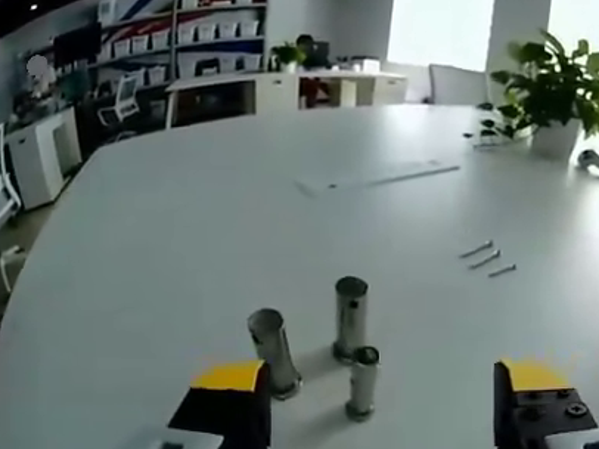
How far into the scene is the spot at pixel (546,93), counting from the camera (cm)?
53.7 centimetres.
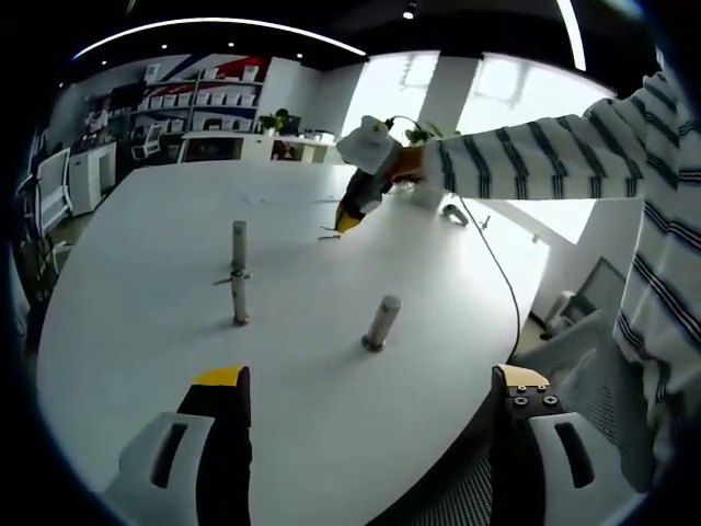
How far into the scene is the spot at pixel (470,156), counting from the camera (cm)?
25.0 centimetres.
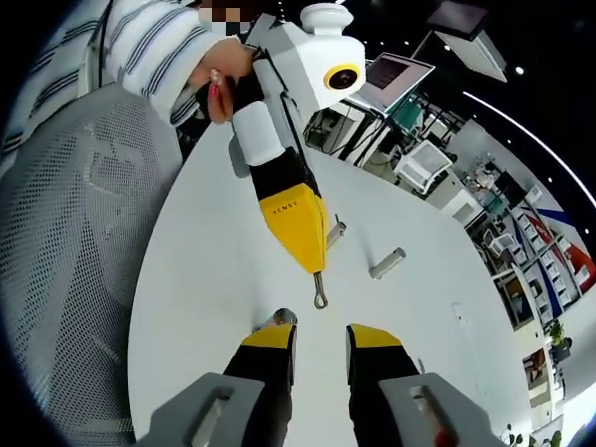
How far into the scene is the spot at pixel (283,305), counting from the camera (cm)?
22.6 centimetres.
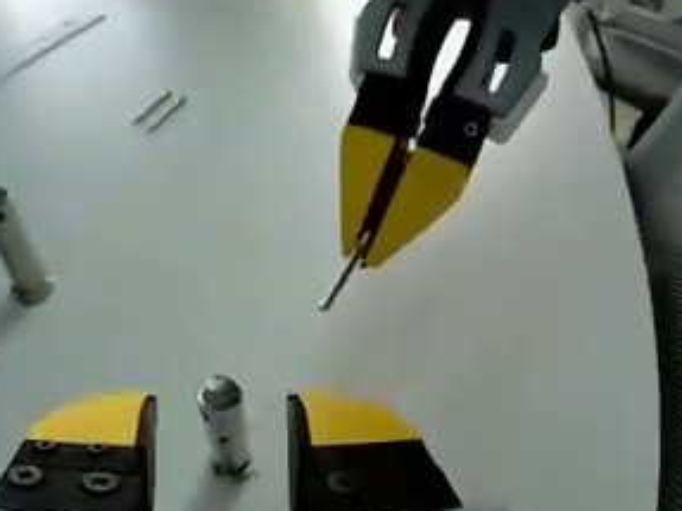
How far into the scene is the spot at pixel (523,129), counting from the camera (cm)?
37.4 centimetres.
